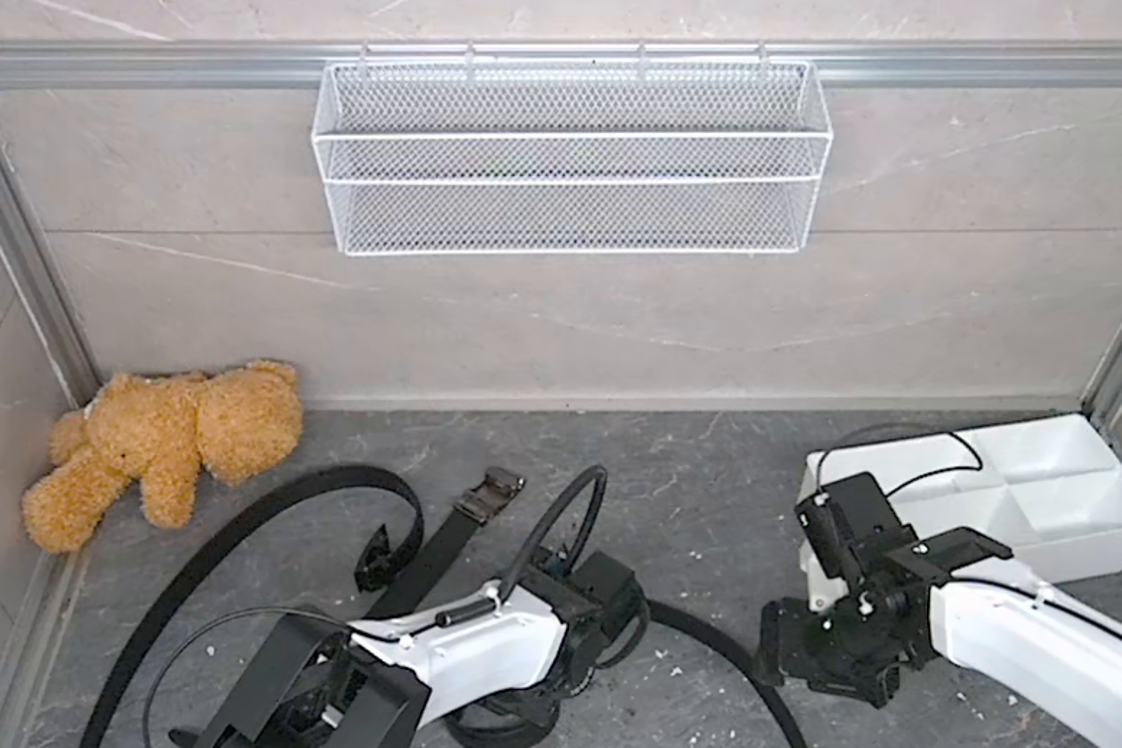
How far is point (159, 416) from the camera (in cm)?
108.3
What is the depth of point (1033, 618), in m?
0.598
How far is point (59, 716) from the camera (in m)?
0.984
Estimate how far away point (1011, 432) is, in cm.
112.0
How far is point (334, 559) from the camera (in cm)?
109.6
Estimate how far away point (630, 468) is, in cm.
117.4
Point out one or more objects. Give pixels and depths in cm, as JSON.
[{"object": "brown teddy bear", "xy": [231, 423], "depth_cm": 108.1}]
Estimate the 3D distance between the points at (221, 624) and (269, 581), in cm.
55.4
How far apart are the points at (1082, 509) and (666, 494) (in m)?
0.440
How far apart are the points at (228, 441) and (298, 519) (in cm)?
11.4
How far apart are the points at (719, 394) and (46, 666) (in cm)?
79.0
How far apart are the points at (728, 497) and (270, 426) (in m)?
0.492
